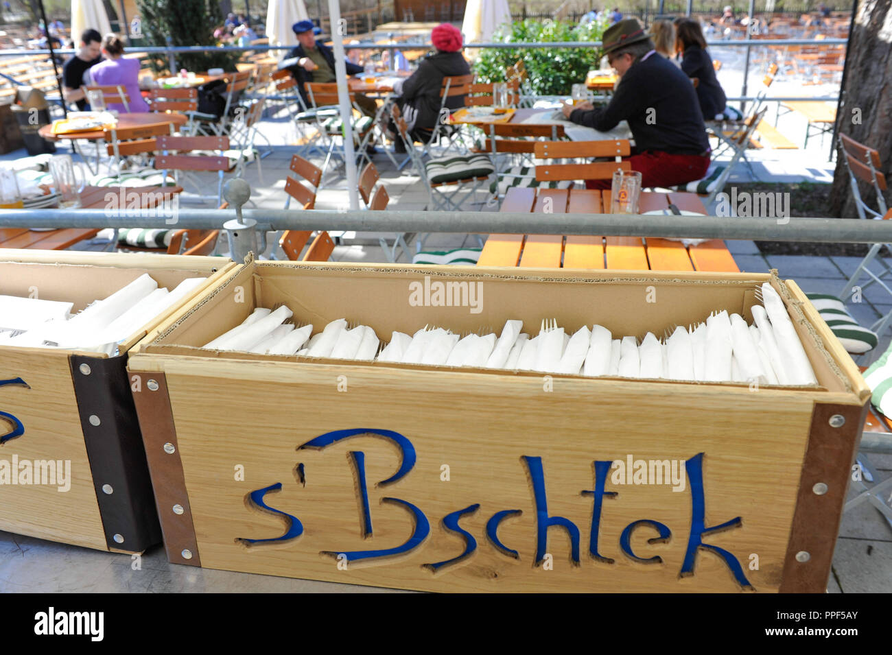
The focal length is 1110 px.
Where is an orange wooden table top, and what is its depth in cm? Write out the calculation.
Pixel: (600, 244)
Endpoints: (490, 235), (727, 249)
Apparent size = sqrt((727 - 490)^2 + (249 - 235)^2) = 237 px
Actual size ≈ 77.0 cm
Depth = focal length * actual size / apparent size = 1110 * 77.0 / 237 = 360.6 cm
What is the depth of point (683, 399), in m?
2.07
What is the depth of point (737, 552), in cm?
217.9
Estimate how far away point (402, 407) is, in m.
2.16
